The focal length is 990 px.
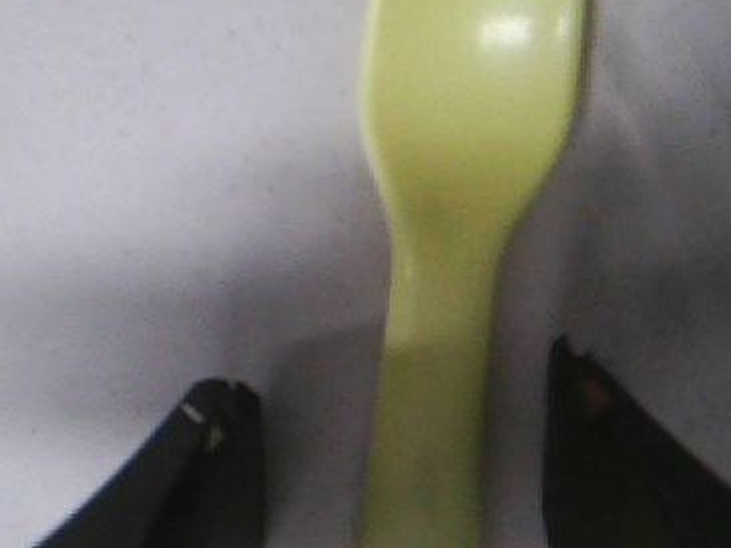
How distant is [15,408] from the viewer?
142mm

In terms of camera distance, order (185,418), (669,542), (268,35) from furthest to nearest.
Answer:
(268,35)
(185,418)
(669,542)

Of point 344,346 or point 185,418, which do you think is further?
point 344,346

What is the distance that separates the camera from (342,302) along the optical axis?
0.433 ft

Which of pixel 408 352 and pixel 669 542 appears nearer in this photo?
pixel 669 542

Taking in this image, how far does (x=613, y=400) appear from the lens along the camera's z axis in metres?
0.104

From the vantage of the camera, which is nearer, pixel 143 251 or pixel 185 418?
pixel 185 418

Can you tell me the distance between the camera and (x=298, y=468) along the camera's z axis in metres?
0.138

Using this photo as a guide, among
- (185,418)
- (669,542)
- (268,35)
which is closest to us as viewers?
(669,542)

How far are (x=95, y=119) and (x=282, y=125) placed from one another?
0.081ft

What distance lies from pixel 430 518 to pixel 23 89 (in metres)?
0.076

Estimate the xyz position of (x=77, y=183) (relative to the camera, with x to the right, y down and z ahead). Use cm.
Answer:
(-3.8, -1.2, 13.1)

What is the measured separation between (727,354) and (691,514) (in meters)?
0.046

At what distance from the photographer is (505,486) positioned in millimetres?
133

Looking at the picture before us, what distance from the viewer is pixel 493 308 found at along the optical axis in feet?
0.405

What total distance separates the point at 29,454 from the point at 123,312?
26 mm

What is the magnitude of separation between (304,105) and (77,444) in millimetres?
58

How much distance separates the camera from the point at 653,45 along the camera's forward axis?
11.8 centimetres

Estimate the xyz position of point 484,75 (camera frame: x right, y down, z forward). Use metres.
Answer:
(0.014, -0.023, 0.114)

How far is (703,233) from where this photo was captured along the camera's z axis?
122mm

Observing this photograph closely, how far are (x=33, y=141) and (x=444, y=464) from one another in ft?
0.222

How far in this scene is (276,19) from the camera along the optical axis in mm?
122

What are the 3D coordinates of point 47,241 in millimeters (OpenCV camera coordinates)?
(-43, -4, 134)
